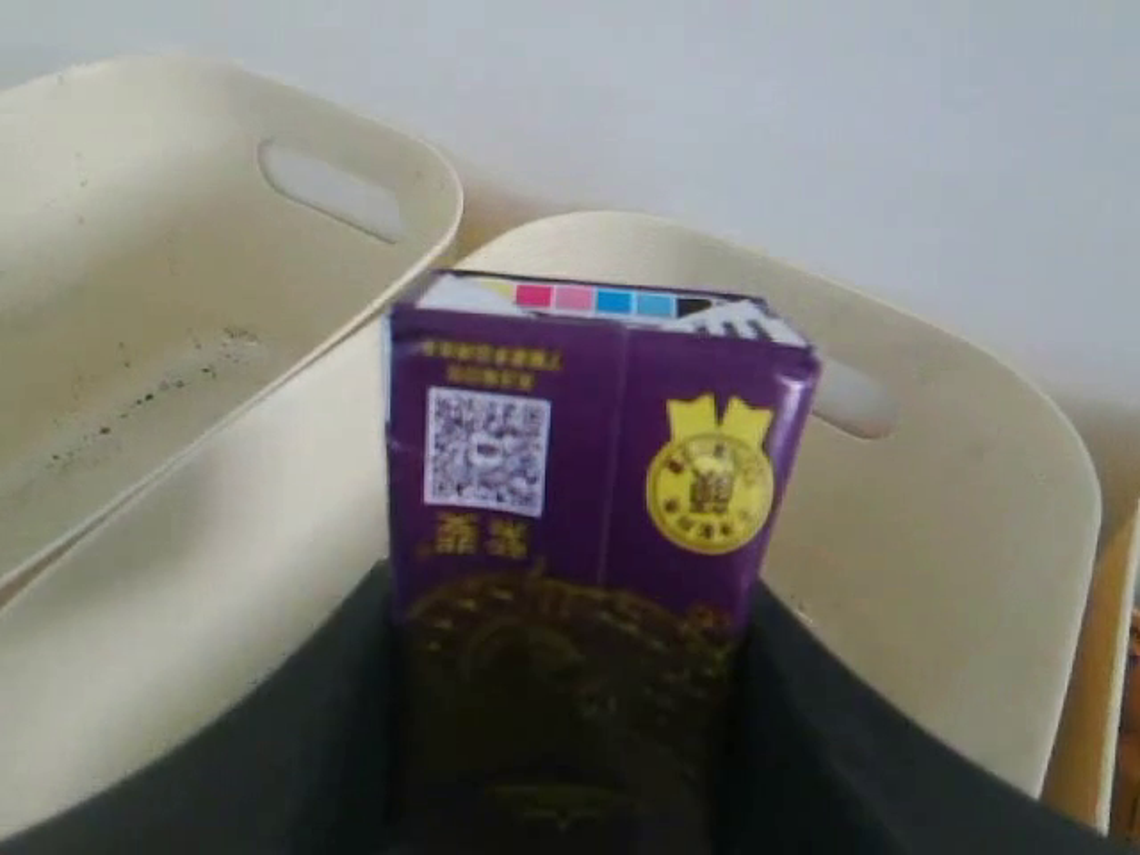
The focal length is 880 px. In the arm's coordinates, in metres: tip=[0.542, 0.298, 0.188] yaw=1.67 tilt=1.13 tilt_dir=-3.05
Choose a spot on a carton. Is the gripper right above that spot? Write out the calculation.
Carton: pixel (588, 515)
Going straight down, the gripper lands at: (563, 622)
Error right in the image ≈ 0.001 m
Error up in the image ≈ -0.010 m (measured in the arm's xy plane; from this camera angle, the point appears above the landing spot)
Image right, in the arm's axes = (cos(yaw), sin(yaw)) = (cos(1.67), sin(1.67)) = (-0.099, 0.995)
Image up, in the arm's axes = (-sin(yaw), cos(yaw)) = (-0.995, -0.099)
Move = error right · image right + error up · image up = 0.001 · (-0.099, 0.995) + (-0.010) · (-0.995, -0.099) = (0.010, 0.002) m
New position = tip + move = (0.542, 0.298) + (0.010, 0.002) = (0.552, 0.300) m
Length of the move = √(0.010² + 0.002²) = 0.010 m
Lined up (within 0.02 m)? 0.010 < 0.02, so yes
